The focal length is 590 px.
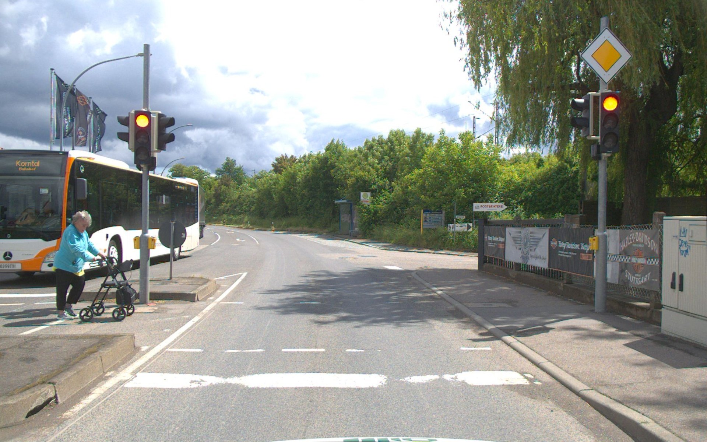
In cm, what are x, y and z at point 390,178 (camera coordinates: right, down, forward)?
(245, -298, 4733)

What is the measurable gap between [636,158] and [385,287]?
37.2ft

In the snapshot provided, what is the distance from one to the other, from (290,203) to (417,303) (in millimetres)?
67855

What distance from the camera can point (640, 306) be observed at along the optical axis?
8.55m

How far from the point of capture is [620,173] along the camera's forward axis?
20855mm

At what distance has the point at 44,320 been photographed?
870cm

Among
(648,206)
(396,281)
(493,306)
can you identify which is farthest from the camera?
(648,206)

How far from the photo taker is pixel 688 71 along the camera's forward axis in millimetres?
16618

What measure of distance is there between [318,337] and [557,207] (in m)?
30.8

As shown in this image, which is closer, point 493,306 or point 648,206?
point 493,306

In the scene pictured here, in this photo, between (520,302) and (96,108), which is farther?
(96,108)

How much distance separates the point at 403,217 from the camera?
4304 centimetres

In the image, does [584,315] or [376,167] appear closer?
[584,315]

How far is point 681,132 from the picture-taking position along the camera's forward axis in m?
20.2

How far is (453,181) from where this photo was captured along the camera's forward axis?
118 feet

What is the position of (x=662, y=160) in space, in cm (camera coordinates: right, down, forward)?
(1043, -188, 2045)

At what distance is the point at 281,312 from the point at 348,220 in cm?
4285

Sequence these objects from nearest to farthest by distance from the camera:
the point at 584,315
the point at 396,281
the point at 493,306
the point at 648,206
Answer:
the point at 584,315 → the point at 493,306 → the point at 396,281 → the point at 648,206

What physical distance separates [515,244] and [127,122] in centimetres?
904

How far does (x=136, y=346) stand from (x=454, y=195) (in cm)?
3261

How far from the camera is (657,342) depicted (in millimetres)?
6799

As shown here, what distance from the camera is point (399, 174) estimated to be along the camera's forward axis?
46.9m

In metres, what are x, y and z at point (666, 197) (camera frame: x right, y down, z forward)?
(10.65, -0.67, 20.62)
